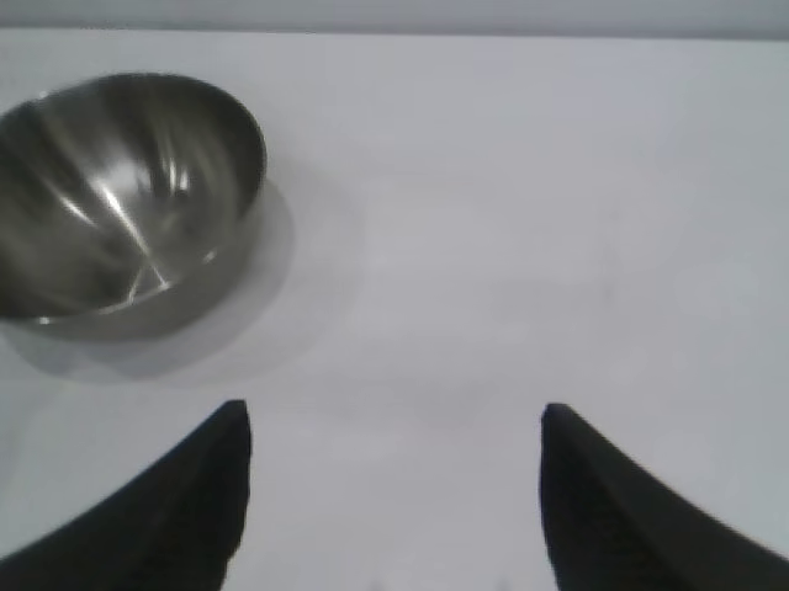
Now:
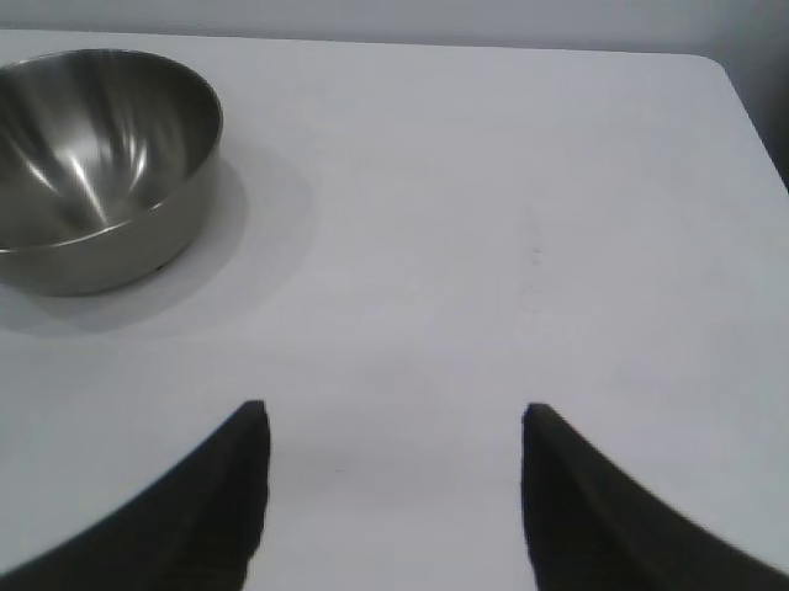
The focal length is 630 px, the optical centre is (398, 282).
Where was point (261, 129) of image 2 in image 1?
[306, 146]
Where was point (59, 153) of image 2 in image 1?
[94, 184]
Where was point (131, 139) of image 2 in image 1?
[171, 164]
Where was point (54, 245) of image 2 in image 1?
[89, 320]
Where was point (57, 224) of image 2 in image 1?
[96, 262]
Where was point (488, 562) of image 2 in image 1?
out of view
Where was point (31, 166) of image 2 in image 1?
[64, 200]
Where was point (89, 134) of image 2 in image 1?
[125, 162]
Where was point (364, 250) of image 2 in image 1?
[415, 297]
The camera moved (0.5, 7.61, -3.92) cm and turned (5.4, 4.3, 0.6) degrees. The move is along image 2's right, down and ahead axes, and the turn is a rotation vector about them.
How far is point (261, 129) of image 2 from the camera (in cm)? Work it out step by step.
In image 1: (306, 146)
Lens distortion: small
Corrected for the turn = (306, 146) rotated by (-5.4, -4.3, -0.6) degrees = (258, 207)
Disparity in y = 207 - 129 = 78 px
Pixels from centre = 207 - 282 = -75 px
Depth = (focal length * move down - pixels from centre * move ahead) / disparity = (630 * 7.61 - (-75) * (-3.92)) / 78 = (4794.3 - 294) / 78 = 4500.3 / 78 = 57.7 cm
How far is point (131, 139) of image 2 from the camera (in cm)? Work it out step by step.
In image 1: (171, 164)
Lens distortion: small
Corrected for the turn = (171, 164) rotated by (-5.4, -4.3, -0.6) degrees = (118, 225)
Disparity in y = 225 - 139 = 86 px
Pixels from centre = 225 - 282 = -57 px
Depth = (focal length * move down - pixels from centre * move ahead) / disparity = (630 * 7.61 - (-57) * (-3.92)) / 86 = (4794.3 - 223.44) / 86 = 4570.86 / 86 = 53.1 cm
